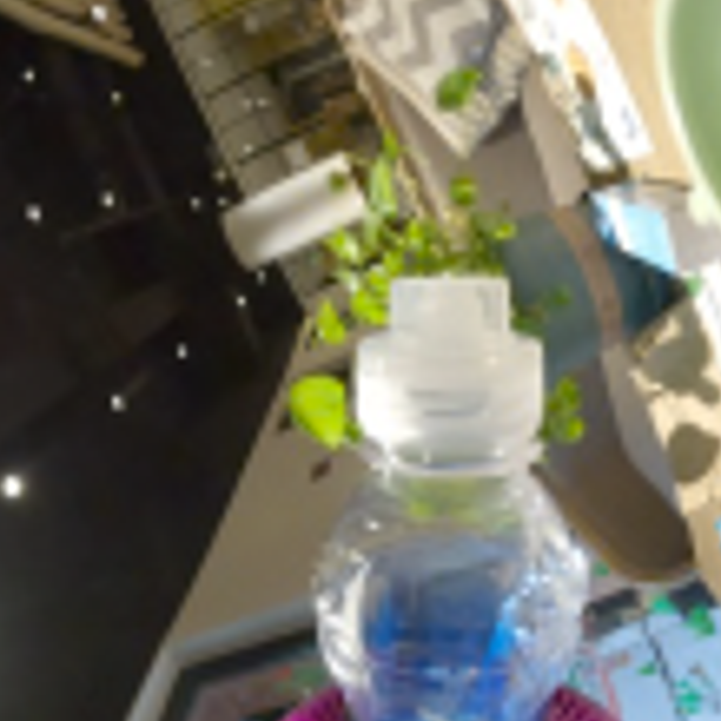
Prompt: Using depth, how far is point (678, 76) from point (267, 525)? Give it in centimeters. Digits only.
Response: 276

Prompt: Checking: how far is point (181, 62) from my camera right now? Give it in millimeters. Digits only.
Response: 5571

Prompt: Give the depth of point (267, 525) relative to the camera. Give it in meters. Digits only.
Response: 2.70

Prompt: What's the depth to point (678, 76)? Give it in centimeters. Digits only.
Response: 14

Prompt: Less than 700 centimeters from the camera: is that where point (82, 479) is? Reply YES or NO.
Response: YES

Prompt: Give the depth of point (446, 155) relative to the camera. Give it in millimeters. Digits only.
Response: 1386

